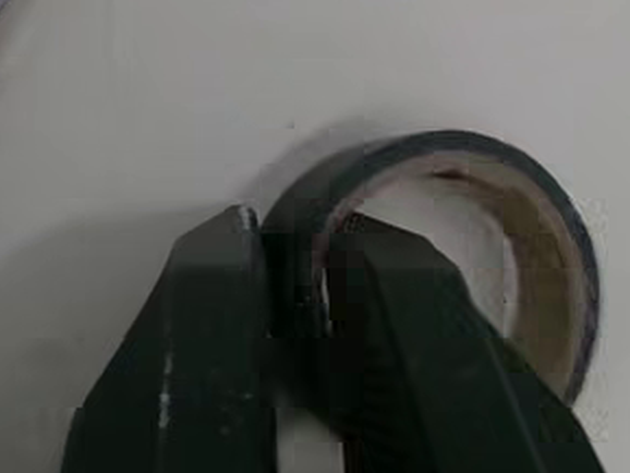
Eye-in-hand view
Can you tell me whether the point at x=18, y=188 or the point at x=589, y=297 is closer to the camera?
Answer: the point at x=18, y=188
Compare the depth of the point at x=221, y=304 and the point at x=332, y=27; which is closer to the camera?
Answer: the point at x=221, y=304
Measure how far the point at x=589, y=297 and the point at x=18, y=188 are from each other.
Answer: 7.0 centimetres
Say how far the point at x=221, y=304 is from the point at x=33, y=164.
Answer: 3.1 centimetres
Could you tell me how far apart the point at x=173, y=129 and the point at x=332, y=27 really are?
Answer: 2.7 centimetres
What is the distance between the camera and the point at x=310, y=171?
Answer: 10.8 centimetres
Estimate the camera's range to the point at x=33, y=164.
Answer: 9.1 centimetres
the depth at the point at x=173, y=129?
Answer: 10.0 centimetres
